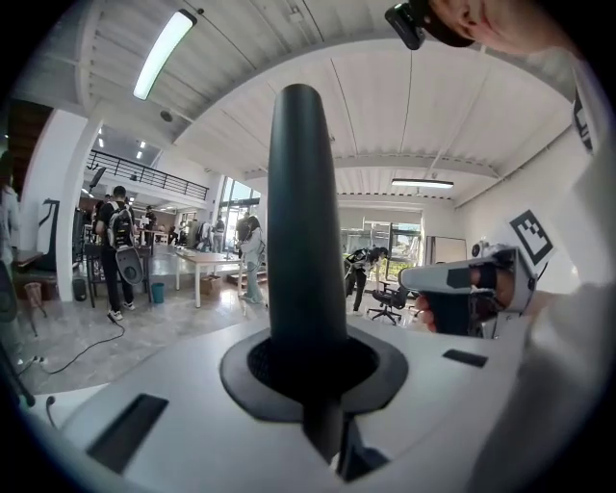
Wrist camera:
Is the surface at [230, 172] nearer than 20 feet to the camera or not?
Yes.

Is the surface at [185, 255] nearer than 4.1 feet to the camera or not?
No.

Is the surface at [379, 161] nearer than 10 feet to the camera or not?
Yes.

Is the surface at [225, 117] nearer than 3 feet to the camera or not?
No.

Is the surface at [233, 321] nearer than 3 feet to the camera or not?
No.

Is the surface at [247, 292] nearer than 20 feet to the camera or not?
Yes.

